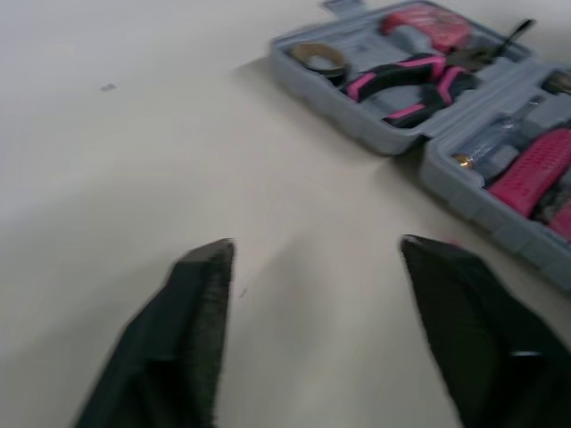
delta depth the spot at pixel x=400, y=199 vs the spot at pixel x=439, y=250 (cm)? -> 9.5 centimetres
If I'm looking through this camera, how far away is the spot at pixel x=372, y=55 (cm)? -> 25.1 centimetres
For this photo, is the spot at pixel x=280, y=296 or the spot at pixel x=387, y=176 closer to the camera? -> the spot at pixel x=280, y=296
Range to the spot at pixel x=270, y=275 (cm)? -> 14.0 centimetres
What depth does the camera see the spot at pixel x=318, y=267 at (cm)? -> 14.6 centimetres
